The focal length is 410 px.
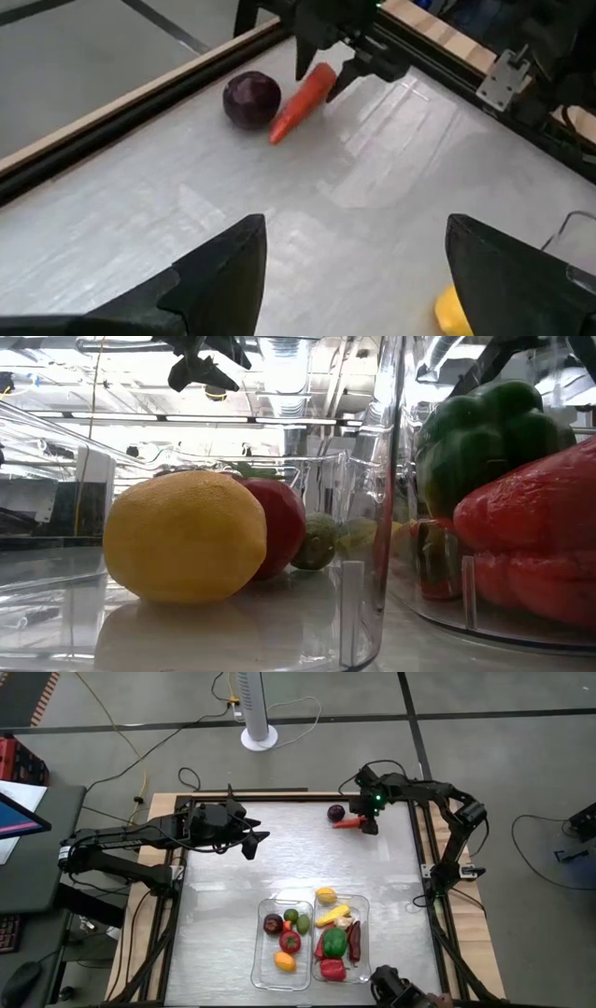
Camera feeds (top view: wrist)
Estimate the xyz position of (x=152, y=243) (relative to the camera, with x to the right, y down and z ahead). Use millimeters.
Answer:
(-135, 70, 384)

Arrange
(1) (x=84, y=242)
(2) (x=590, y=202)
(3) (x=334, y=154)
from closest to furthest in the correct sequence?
(1) (x=84, y=242) < (3) (x=334, y=154) < (2) (x=590, y=202)

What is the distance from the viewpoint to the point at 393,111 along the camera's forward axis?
0.578 meters

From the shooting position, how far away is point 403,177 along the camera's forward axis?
50.6 centimetres

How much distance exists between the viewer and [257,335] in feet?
1.169

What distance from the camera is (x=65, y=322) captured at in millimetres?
38

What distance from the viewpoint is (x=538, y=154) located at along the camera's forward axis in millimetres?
600

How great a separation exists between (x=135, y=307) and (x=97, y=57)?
1866 millimetres

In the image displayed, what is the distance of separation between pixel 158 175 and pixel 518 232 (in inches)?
17.00

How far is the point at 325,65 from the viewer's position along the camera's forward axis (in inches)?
20.84

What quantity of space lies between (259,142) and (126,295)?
0.423m

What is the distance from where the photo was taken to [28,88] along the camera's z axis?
151.8cm

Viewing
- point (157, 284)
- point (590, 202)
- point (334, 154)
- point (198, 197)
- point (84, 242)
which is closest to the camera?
point (157, 284)

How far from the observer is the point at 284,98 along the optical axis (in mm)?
540

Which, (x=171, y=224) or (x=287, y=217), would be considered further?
(x=287, y=217)

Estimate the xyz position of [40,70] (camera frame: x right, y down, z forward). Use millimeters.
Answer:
(-975, -369, 1579)

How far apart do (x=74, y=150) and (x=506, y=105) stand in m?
0.592

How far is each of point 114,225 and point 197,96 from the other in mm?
192

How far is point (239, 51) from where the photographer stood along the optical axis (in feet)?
1.839

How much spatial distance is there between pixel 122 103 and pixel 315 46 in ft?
0.742

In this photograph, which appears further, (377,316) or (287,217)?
(287,217)

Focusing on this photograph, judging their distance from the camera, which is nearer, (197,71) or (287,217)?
(287,217)

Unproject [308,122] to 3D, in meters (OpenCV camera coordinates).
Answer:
(0.015, -0.059, 0.526)
